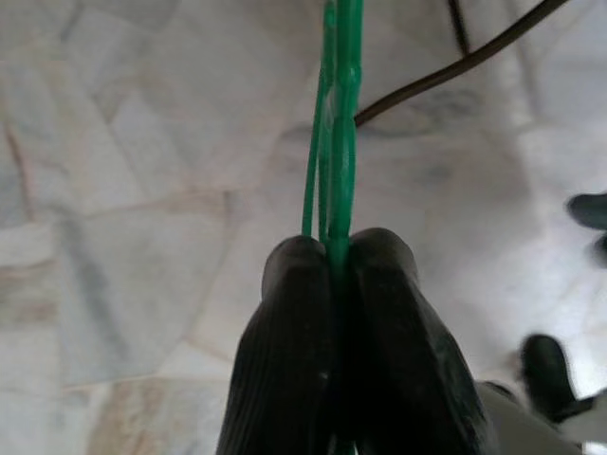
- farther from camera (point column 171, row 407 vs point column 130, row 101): point column 130, row 101
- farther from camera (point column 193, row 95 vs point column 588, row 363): point column 193, row 95
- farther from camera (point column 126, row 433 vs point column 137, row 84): point column 137, row 84
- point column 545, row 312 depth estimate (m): 0.625
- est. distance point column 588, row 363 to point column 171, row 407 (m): 0.698
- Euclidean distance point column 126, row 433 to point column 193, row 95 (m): 0.663
